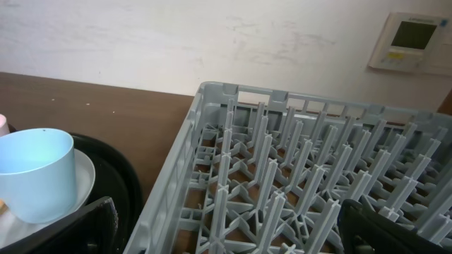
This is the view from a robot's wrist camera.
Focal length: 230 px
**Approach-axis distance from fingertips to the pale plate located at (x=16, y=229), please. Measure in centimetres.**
about 10.1 cm

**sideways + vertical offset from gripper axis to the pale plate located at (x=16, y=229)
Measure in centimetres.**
left by 22.1 cm, down by 13.0 cm

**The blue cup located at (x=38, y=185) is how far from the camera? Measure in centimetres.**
about 21.0 cm

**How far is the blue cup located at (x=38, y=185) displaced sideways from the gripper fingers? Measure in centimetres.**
left by 17.3 cm

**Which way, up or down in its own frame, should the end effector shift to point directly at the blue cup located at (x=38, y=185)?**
down

